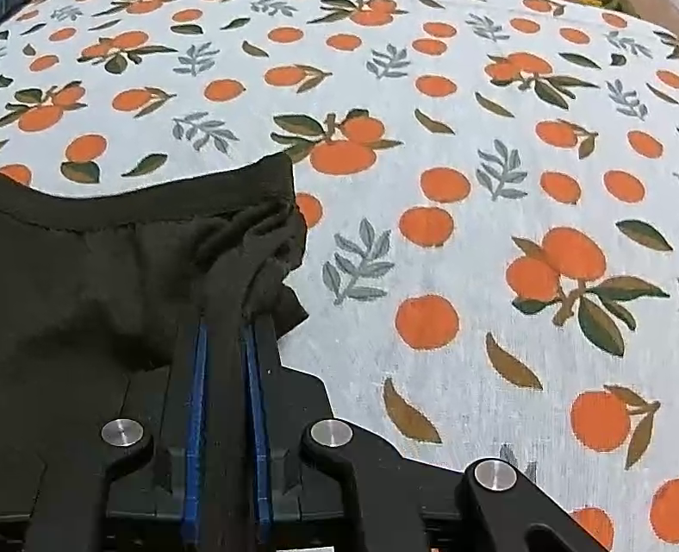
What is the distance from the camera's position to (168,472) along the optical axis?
7.3cm

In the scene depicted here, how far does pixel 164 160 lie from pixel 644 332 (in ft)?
0.68

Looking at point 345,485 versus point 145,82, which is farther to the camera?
point 145,82

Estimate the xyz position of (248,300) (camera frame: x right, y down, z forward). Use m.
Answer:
(-0.021, 0.006, 0.125)

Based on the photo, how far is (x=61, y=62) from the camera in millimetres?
280

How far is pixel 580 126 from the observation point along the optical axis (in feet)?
0.79

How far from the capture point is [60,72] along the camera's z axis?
27.2 centimetres

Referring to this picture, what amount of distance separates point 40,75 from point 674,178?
35.6 cm

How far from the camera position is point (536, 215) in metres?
0.20

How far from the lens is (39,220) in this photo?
17.3 centimetres

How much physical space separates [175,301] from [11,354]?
0.192 feet

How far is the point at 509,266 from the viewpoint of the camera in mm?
187

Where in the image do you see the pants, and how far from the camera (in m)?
[21, 305], 0.154 m

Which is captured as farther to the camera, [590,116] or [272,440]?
[590,116]

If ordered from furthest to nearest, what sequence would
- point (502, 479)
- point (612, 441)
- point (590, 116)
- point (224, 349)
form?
point (590, 116) → point (612, 441) → point (224, 349) → point (502, 479)

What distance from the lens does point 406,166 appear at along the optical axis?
0.22 meters

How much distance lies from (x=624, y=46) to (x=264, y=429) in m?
0.34

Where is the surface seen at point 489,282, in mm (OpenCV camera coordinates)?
(52, 3, 183)
